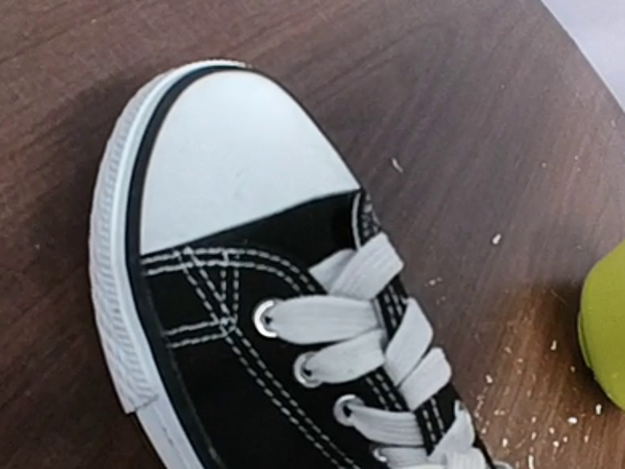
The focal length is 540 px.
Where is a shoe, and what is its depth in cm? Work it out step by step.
Location: (278, 368)
Edge pixels: (134, 412), (397, 273)
Apparent size = sqrt((397 - 134)^2 + (412 - 273)^2) = 297 px
Actual size: about 7.6 cm
Distance = focal length * actual size / apparent size = 540 * 7.6 / 297 = 13.8 cm
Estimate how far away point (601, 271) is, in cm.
26.8
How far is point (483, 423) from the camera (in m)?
0.217
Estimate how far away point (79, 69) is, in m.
0.160
